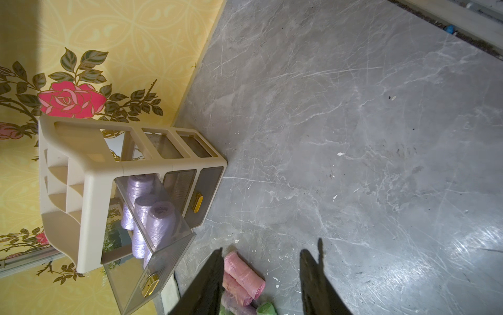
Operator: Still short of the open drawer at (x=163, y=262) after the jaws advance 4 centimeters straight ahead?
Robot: Yes.
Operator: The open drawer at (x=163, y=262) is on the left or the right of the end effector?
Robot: left
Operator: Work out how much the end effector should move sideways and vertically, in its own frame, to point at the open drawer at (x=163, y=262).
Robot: 13.3 centimeters to the left, 14.4 centimeters down.
